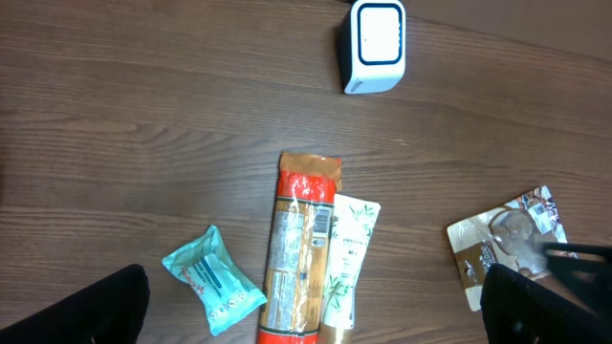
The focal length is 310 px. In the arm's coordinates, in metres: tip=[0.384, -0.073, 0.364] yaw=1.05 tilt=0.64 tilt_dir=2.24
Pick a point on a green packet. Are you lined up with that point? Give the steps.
Green packet: at (201, 264)
Where the gripper would land if lowered straight down: (238, 227)
Offset right in the picture ≈ -0.048 m
Offset up in the picture ≈ -0.046 m
Picture right, in the arm's axes = (cos(yaw), sin(yaw)) = (cos(1.05), sin(1.05)) = (0.498, 0.867)
Picture up, in the arm's axes = (-sin(yaw), cos(yaw)) = (-0.867, 0.498)
Move = offset right · picture right + offset up · picture up = -0.048 · (0.498, 0.867) + (-0.046) · (-0.867, 0.498) = (0.016, -0.065) m
New position = tip + move = (0.384, -0.073) + (0.016, -0.065) = (0.400, -0.138) m
Distance to move = √(0.016² + (-0.065)²) = 0.067 m
Lined up (within 0.02 m)? 0.067 ≥ 0.02, so no
